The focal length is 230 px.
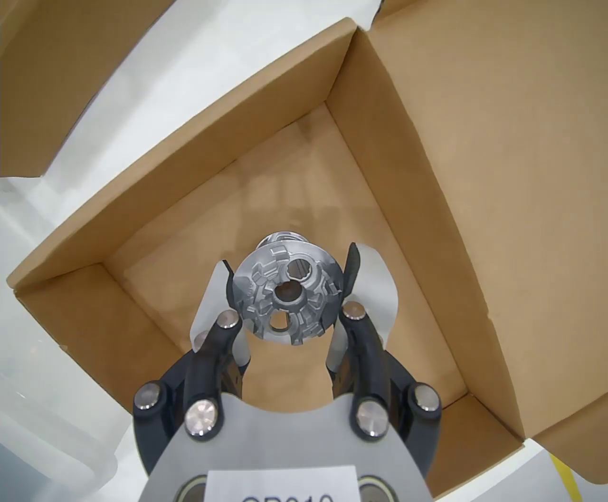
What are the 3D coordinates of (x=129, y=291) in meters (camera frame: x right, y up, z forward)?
(-0.135, -0.035, 0.177)

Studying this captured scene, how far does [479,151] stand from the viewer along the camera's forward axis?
9.9cm

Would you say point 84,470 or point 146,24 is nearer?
point 84,470

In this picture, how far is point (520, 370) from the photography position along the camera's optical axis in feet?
0.440

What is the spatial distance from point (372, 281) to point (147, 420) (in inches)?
3.44

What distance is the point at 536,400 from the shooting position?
0.141 meters

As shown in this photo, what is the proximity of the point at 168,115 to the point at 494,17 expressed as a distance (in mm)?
185

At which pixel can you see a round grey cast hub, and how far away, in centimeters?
(288,300), 11.2 centimeters

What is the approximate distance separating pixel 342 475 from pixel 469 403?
250 mm

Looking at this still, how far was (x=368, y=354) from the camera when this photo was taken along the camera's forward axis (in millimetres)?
72

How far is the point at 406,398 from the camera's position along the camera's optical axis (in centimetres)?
6.9

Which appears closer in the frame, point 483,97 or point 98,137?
point 483,97

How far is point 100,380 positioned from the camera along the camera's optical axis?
129 millimetres

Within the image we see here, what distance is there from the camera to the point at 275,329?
0.116 metres

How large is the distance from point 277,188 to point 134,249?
11.7 centimetres

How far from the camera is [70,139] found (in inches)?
5.90

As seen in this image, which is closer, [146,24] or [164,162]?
[164,162]

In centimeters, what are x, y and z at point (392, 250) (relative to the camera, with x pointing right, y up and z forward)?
(7.2, -0.3, 18.0)
